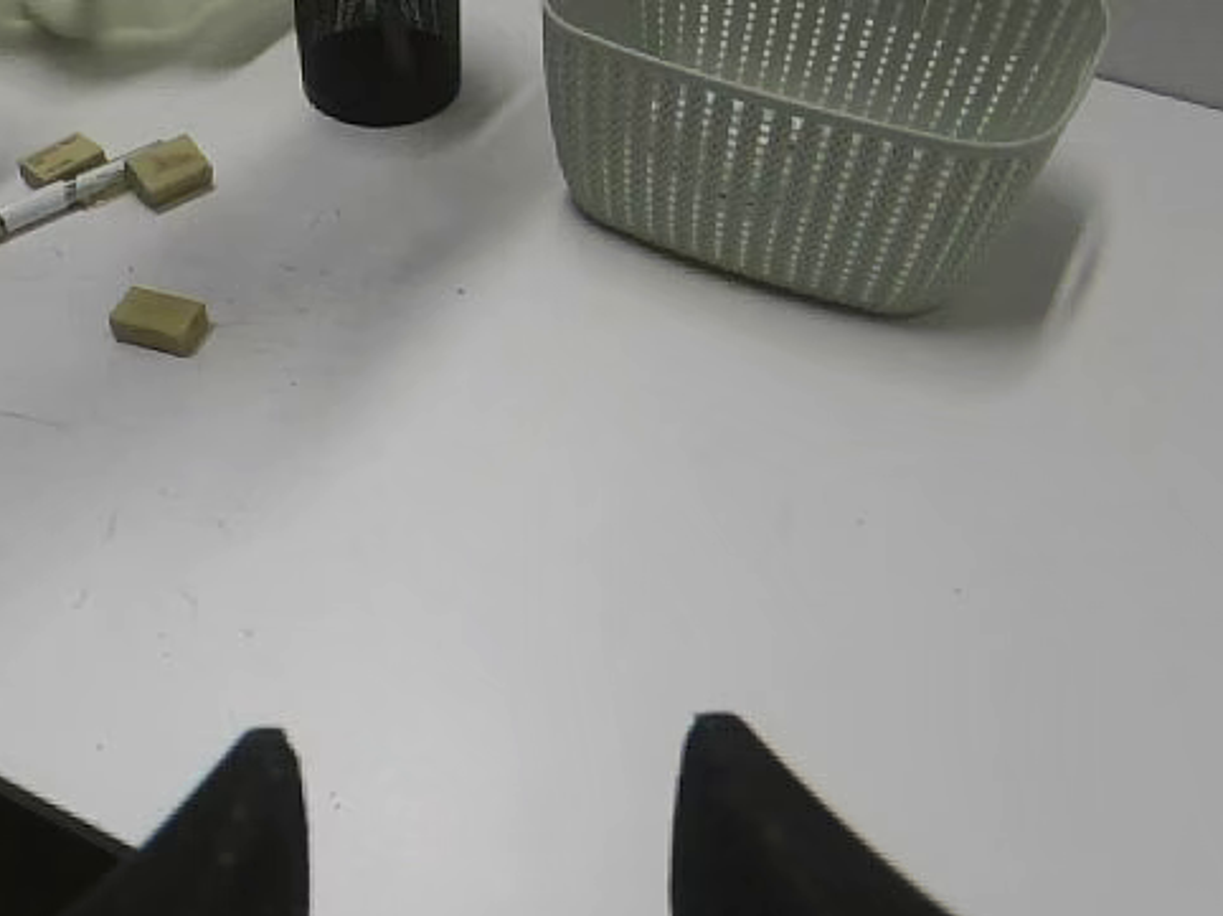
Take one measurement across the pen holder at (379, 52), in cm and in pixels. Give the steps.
True size ≈ 7.6 cm
Edges: (300, 64), (460, 64)
Size in pixels = 460 - 300 = 160 px
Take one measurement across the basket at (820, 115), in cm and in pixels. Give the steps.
True size ≈ 19.1 cm
Edges: (559, 158), (1049, 158)
Size in pixels = 1049 - 559 = 490 px
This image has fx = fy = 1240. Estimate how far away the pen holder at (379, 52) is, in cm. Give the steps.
Depth = focal length * true size / size in pixels = 1240 * 7.6 / 160 = 58.9 cm
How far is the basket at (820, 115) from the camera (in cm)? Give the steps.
Depth = focal length * true size / size in pixels = 1240 * 19.1 / 490 = 48.3 cm
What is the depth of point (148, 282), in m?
0.524
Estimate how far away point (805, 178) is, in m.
0.467
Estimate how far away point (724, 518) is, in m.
0.446
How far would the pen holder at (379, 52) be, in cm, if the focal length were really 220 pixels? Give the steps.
Depth = focal length * true size / size in pixels = 220 * 7.6 / 160 = 10.4 cm
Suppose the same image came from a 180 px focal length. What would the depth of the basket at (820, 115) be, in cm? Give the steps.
Depth = focal length * true size / size in pixels = 180 * 19.1 / 490 = 7.0 cm
